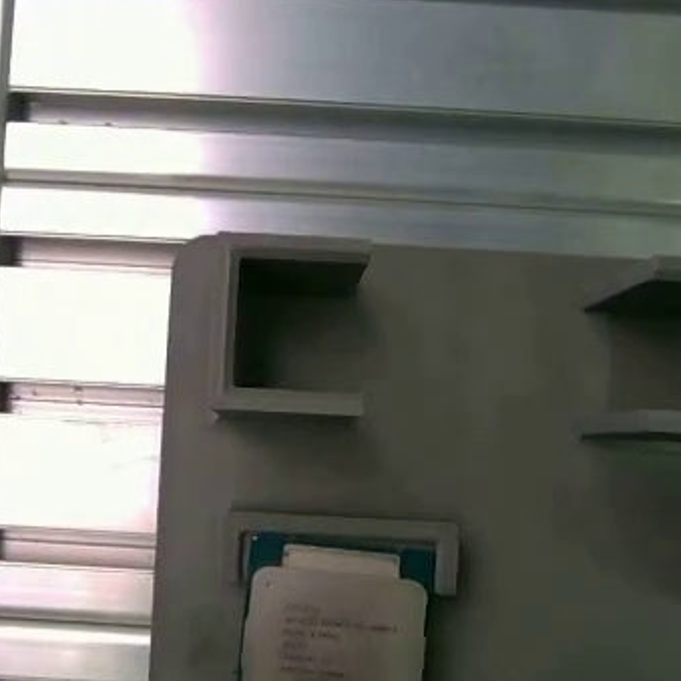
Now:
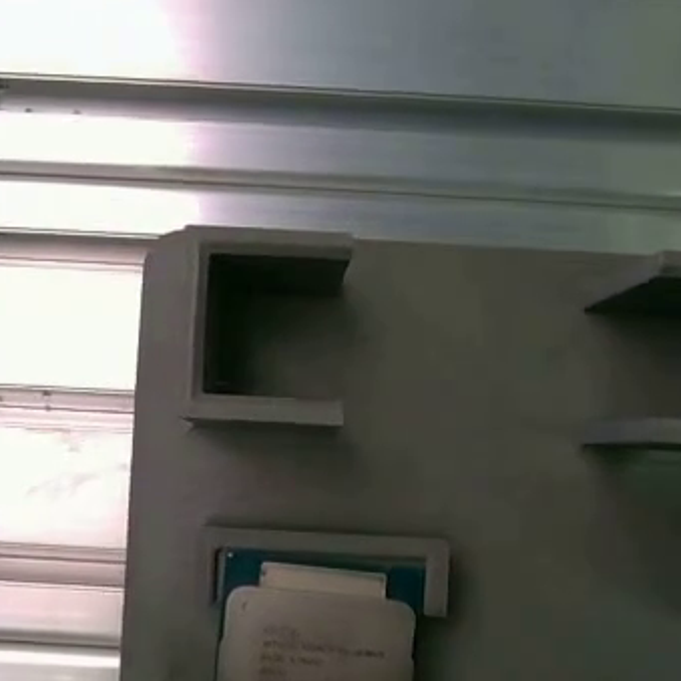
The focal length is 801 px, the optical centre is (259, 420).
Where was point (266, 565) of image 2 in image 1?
[288, 547]
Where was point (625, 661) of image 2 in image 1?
[623, 638]
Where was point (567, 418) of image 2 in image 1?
[568, 411]
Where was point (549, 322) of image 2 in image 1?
[551, 321]
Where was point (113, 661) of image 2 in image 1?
[144, 639]
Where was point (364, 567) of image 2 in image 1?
[379, 549]
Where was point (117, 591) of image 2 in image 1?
[148, 573]
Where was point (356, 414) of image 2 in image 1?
[373, 406]
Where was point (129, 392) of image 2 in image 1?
[157, 387]
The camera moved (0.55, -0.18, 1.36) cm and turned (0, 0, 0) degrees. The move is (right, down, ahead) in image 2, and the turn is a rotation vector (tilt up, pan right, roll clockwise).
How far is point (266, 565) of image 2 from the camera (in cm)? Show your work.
Same point in image 1: (288, 547)
Lens distortion: small
With the camera's turn undone = (288, 547) rotated by (0, 0, 0) degrees = (288, 547)
Disparity in x = 288 - 266 = 22 px
Pixels from centre = 288 - 259 = 29 px
Depth = (focal length * move right - pixels from centre * move ahead) / disparity = (801 * 0.55 - 29 * 1.36) / 22 = (440.55 - 39.44) / 22 = 401.11 / 22 = 18.2 cm
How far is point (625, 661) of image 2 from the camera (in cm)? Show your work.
Same point in image 1: (623, 638)
Lens distortion: small
With the camera's turn undone = (623, 638) rotated by (0, 0, 0) degrees = (623, 638)
Disparity in y = 638 - 661 = -23 px
Pixels from centre = 638 - 420 = 218 px
Depth = (focal length * move down - pixels from centre * move ahead) / disparity = (801 * (-0.18) - 218 * 1.36) / (-23) = (-144.18 - 296.48) / (-23) = -440.66 / (-23) = 19.2 cm
